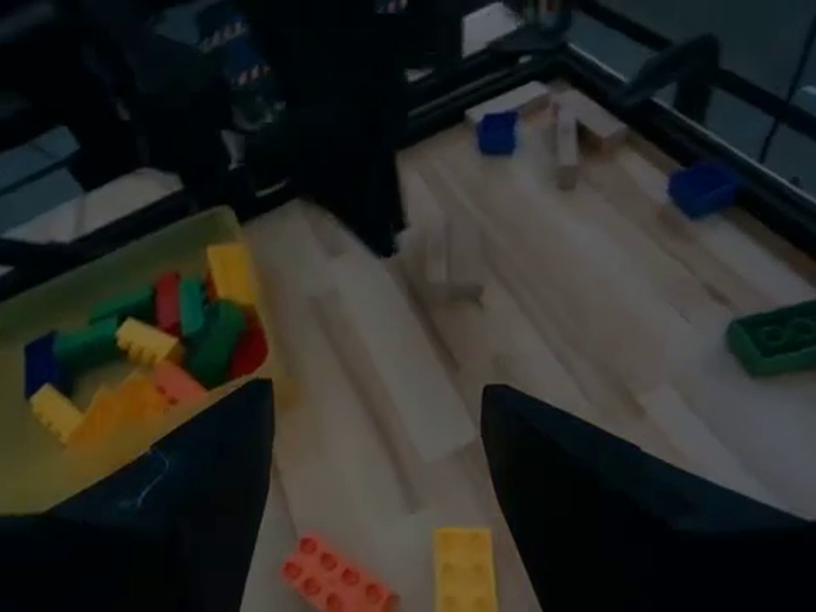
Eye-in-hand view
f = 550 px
Suppose the wrist-camera picture is spun 180 degrees. Of the orange brick at (335,585) or the small blue block at (702,187), which ends up closer to the image's bottom?
the small blue block
Sliding the orange brick at (335,585) away from the green brick at (811,334)? Push it left or right, as the camera sees it?
left
In photo terms, if a rope tied to the green brick at (811,334) is pulled leftwards, does the green brick at (811,334) move toward the centre or away from the centre?
toward the centre
When pixel columns are numbered from the right, which object has the smaller column index, the yellow brick at (464,544) or the small blue block at (702,187)?
the small blue block
Sliding the yellow brick at (464,544) toward the small blue block at (702,187)? Push it right or left, as the camera sees it?
right
After mirroring the image top-to-bottom, which would appear higher, the green brick at (811,334) or the small blue block at (702,187)?
the green brick
